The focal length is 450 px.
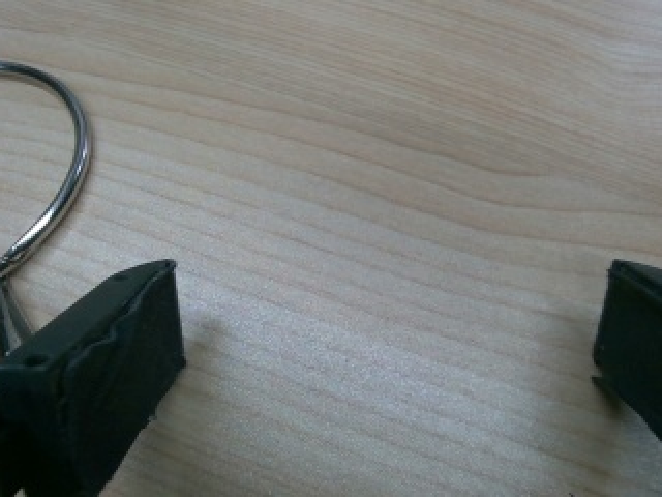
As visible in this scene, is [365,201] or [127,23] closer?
[365,201]

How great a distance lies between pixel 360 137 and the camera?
0.12 metres

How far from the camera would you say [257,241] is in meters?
0.11

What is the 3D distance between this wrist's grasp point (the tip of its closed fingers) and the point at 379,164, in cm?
3.2

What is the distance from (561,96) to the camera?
130 millimetres

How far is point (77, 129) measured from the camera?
127mm

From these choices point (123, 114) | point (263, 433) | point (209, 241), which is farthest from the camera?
point (123, 114)

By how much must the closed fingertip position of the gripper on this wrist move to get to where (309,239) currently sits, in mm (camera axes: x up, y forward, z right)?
(11, -1, -18)

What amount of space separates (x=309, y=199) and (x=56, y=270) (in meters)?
0.06

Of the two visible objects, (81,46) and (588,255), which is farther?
(81,46)

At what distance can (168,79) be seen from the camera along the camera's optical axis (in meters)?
0.14

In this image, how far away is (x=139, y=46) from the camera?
146mm

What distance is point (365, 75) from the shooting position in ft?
0.45

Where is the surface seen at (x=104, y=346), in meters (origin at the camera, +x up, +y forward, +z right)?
(-0.014, 0.063, -0.031)

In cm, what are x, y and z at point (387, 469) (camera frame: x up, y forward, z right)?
(-4.3, 8.7, 1.1)

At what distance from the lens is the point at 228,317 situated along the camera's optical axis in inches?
4.03

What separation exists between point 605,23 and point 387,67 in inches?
2.97

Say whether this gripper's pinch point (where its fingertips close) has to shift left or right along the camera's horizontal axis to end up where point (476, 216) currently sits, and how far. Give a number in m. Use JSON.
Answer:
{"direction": "right", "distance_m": 0.024}

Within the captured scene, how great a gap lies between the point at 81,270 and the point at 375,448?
0.262 feet

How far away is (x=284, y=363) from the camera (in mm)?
97

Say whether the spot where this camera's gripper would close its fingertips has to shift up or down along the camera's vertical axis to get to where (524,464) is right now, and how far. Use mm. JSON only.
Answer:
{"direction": "down", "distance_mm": 34}

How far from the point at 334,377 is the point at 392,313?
0.76 inches

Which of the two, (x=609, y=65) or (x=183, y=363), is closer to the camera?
(x=183, y=363)

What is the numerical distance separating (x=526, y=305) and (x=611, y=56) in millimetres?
92

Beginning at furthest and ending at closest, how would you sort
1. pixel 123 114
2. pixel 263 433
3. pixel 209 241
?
1. pixel 123 114
2. pixel 209 241
3. pixel 263 433

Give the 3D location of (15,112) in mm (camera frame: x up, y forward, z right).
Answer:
(40, 134, -93)

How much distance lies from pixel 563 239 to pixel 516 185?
0.72 inches
